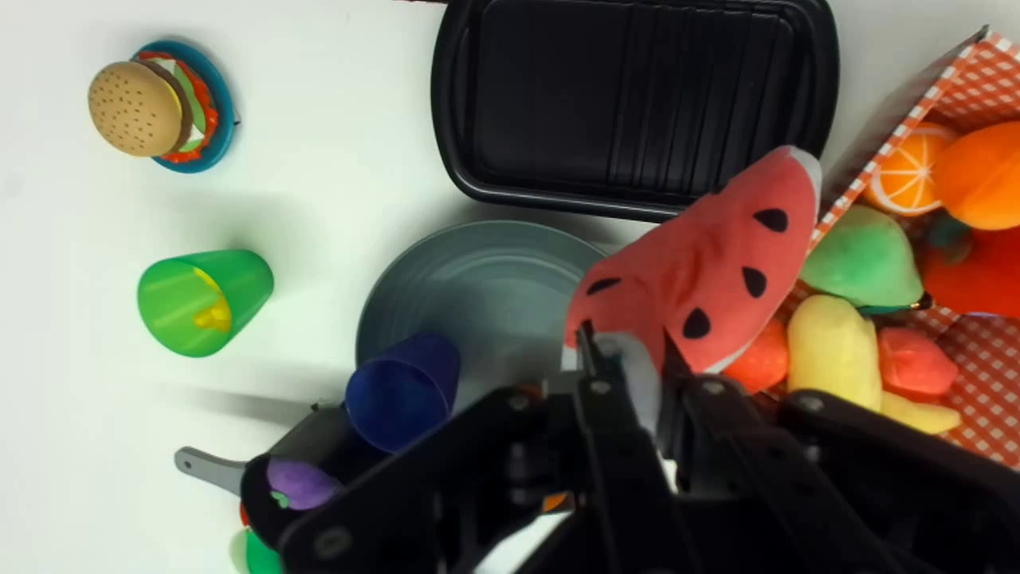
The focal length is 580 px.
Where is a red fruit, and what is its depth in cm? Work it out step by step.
Location: (976, 275)
Endpoints: (969, 233), (969, 312)
Size in the image = 312 - 233 = 79 px
Actual size ≈ 4.7 cm
Distance from the camera = focal length × actual size / size in the image = 580 × 4.7 / 79 = 34.5 cm
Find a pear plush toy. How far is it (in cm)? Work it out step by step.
Location: (865, 255)
Endpoints: (851, 303), (893, 219)
Size in the image = √((893 - 851)² + (303 - 219)²) = 94 px
Actual size ≈ 5.6 cm
Distance from the camera = focal length × actual size / size in the image = 580 × 5.6 / 94 = 34.6 cm
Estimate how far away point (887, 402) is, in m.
0.37
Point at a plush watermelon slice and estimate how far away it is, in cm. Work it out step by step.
Location: (740, 255)
Endpoints: (669, 221), (748, 345)
Size in the image = √((748 - 669)² + (345 - 221)²) = 147 px
Actual size ≈ 4.6 cm
Distance from the camera = focal length × actual size / size in the image = 580 × 4.6 / 147 = 18.1 cm
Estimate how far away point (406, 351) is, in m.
0.43
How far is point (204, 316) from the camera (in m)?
0.48
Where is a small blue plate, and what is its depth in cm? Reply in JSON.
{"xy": [223, 100], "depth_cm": 45.7}
